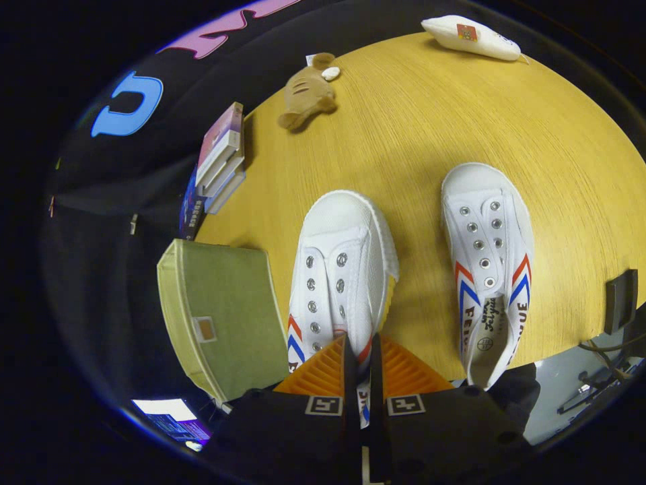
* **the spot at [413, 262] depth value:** 0.24 m.
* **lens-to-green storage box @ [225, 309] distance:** 0.28 m.
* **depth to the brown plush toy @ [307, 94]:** 0.33 m.
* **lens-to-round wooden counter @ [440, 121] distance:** 0.22 m.
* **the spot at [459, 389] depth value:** 0.06 m.
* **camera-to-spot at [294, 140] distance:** 0.40 m.
